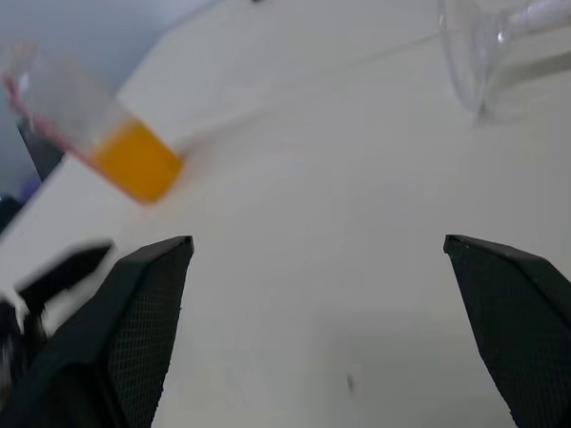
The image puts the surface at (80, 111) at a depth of 285 mm.
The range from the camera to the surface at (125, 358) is 61 mm.
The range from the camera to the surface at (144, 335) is 69 mm.
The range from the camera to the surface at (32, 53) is 262 mm.
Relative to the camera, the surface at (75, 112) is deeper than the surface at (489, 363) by 199 mm.
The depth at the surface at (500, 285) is 78 mm.
